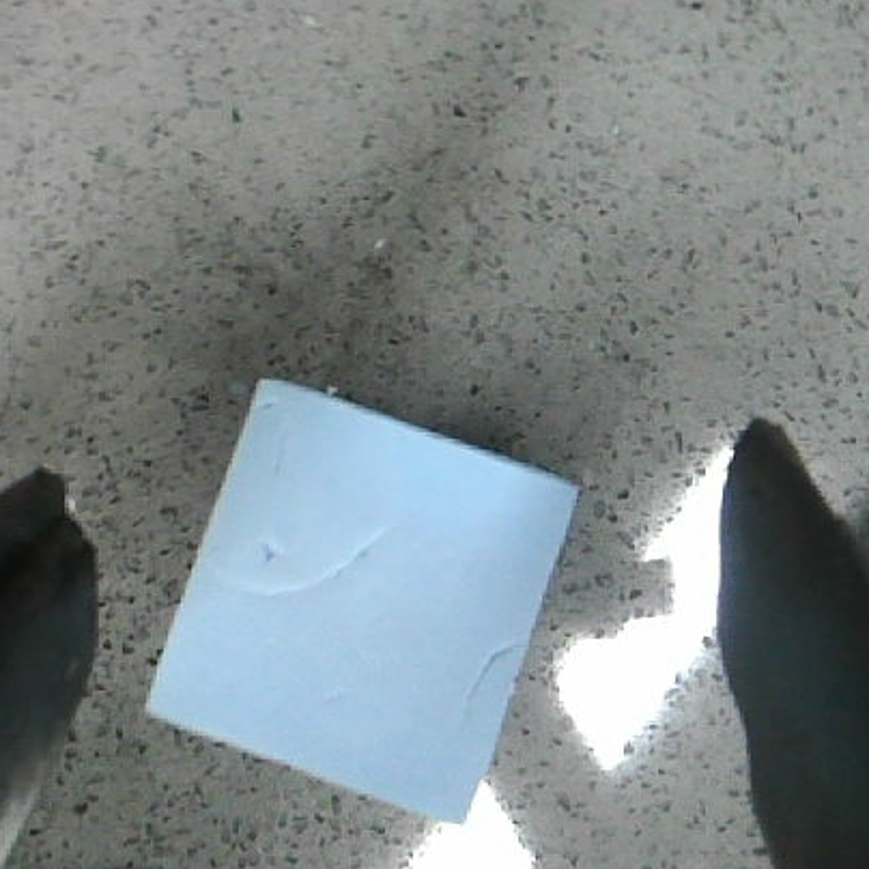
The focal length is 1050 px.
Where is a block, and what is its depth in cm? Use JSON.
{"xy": [351, 635], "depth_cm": 17.9}
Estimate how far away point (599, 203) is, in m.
0.247
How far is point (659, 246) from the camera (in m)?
0.244
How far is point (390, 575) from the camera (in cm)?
18.0
